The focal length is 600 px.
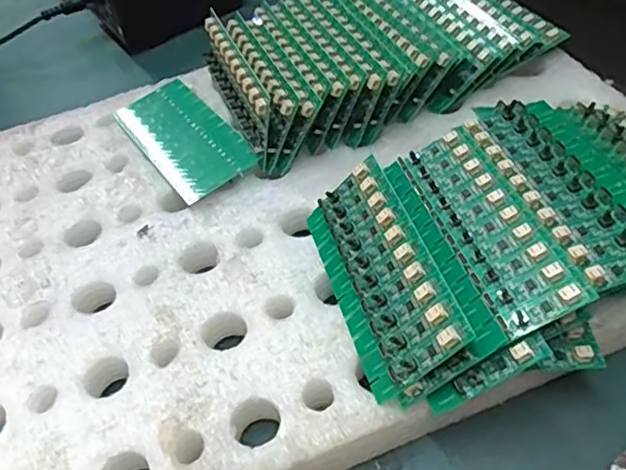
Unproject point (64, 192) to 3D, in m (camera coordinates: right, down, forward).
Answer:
(-0.188, -0.032, 0.452)

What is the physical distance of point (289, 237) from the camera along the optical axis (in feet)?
1.292

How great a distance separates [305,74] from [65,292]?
22.2 cm

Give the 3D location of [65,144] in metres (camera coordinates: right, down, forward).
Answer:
(-0.201, -0.073, 0.486)

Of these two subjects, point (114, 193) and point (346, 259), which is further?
point (114, 193)

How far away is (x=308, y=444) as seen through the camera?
11.64 inches

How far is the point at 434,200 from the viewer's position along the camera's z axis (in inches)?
13.73

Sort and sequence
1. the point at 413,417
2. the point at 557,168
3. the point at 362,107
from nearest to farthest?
the point at 413,417, the point at 557,168, the point at 362,107

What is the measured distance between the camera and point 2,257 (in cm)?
41.0

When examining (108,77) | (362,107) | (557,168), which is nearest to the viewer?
(557,168)

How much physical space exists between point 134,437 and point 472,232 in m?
0.208

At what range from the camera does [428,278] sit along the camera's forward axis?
0.306 metres

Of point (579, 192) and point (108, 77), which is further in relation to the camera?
point (108, 77)

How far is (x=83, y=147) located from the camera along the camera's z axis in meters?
0.482

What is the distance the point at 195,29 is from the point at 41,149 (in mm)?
250

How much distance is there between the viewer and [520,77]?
1.514 ft

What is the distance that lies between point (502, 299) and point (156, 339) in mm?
194

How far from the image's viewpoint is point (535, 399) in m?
0.333

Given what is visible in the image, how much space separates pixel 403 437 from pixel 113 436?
0.496 feet

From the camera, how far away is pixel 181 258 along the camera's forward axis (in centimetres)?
39.0

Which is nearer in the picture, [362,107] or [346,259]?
[346,259]

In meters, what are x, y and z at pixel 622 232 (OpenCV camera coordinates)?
(0.154, -0.001, 0.303)

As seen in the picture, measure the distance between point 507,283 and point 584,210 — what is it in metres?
0.061
